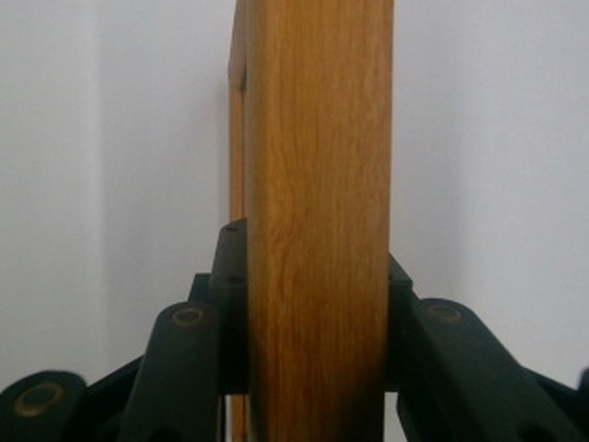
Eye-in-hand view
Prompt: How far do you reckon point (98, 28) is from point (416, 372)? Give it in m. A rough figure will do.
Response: 0.18 metres

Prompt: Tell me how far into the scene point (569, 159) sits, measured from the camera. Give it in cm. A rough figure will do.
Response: 21 centimetres

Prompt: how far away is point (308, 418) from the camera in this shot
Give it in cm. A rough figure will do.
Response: 7 centimetres

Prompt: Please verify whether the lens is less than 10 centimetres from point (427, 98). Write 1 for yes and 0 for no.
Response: 0

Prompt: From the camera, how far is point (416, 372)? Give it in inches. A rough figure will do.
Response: 3 inches

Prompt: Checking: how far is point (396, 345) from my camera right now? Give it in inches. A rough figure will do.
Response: 3 inches

